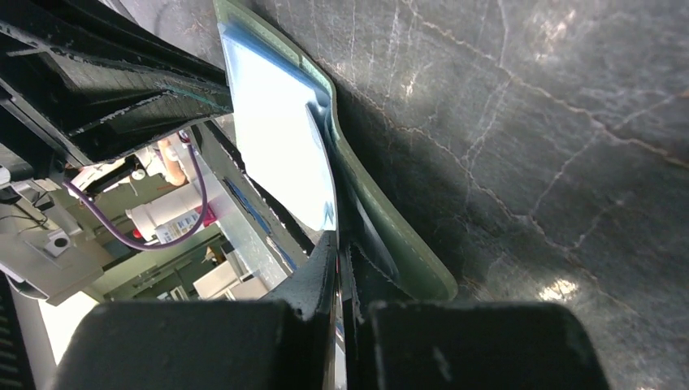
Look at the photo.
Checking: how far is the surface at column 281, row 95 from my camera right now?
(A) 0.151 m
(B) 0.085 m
A
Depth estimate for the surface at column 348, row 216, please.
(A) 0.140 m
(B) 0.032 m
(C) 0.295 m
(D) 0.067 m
A
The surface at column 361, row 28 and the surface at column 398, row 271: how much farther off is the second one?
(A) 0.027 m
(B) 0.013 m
A
